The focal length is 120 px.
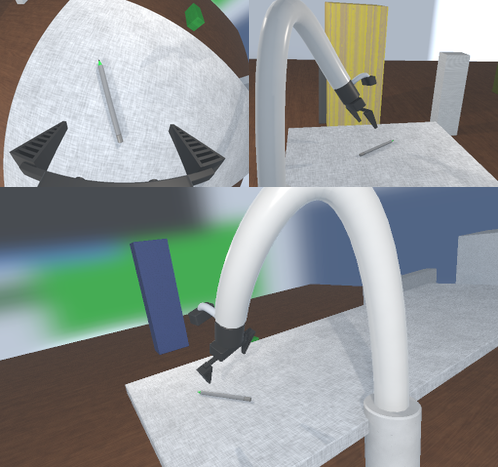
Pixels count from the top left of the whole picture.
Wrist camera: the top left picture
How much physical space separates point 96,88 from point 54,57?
0.313 ft

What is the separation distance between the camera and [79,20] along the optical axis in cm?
20.0

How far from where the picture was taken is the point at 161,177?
19.2 centimetres

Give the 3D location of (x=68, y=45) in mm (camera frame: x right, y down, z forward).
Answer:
(-100, -87, 186)

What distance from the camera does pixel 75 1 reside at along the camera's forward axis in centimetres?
20.6

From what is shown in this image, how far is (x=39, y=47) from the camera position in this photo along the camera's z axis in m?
0.168

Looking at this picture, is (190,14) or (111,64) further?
(190,14)

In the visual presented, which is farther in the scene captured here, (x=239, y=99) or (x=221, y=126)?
(x=239, y=99)

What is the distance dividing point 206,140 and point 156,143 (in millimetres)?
166

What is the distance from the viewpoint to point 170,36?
0.263 metres

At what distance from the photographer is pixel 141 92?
210mm

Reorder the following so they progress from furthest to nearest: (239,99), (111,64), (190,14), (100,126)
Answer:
(190,14), (239,99), (111,64), (100,126)

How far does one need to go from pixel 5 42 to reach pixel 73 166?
1.407 meters

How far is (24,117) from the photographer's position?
0.144m

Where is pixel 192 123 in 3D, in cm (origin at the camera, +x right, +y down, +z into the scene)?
(15.5, 6.8, 23.4)

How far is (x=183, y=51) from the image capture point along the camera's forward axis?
0.868ft

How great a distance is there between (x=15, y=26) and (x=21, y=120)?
4.579 feet
